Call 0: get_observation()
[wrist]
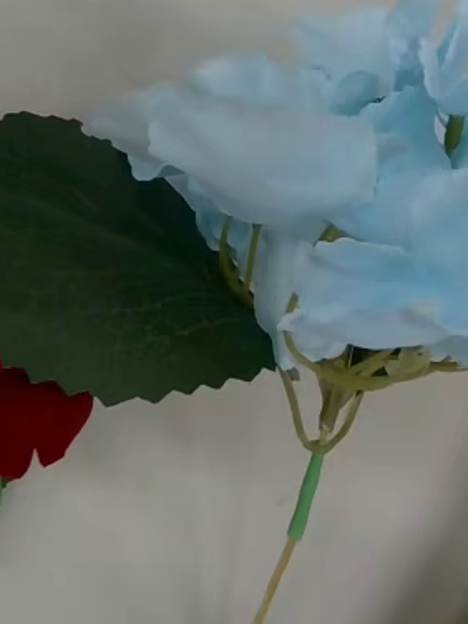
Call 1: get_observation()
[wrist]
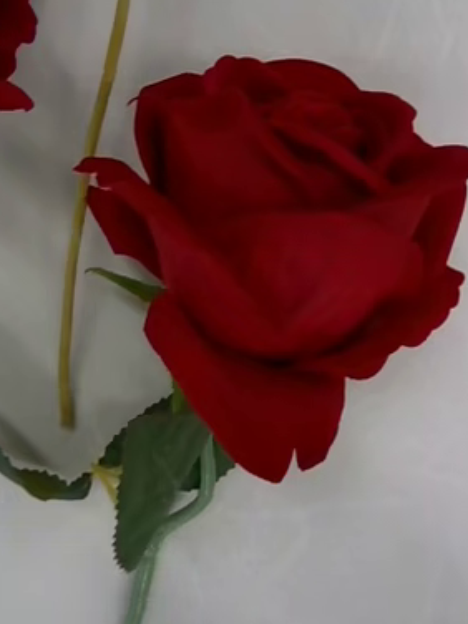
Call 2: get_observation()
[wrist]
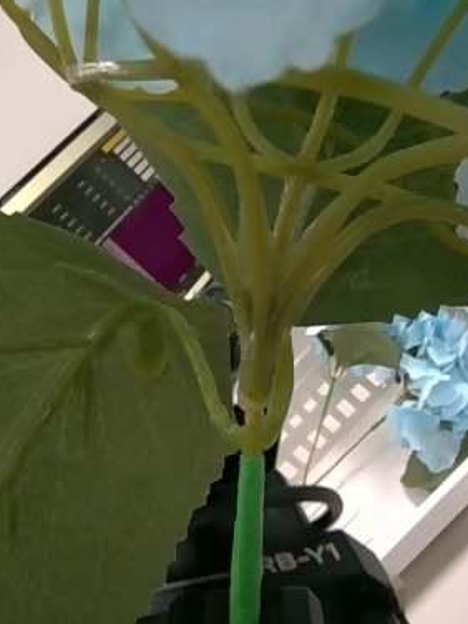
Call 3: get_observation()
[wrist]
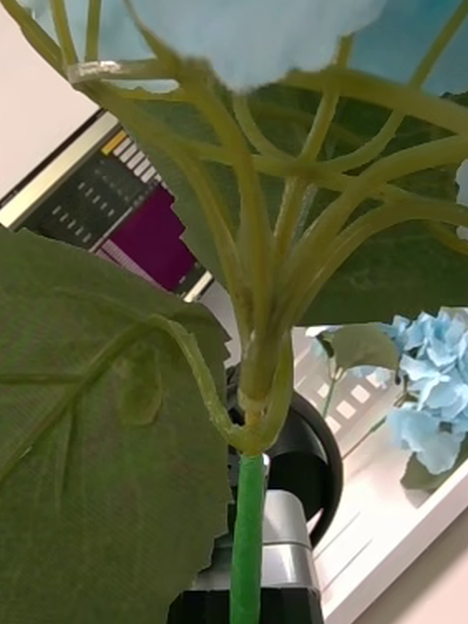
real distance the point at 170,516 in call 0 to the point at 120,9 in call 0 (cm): 17.2
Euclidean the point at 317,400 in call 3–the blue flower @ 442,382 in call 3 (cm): 22.3
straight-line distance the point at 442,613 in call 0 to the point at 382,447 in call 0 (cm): 7.9
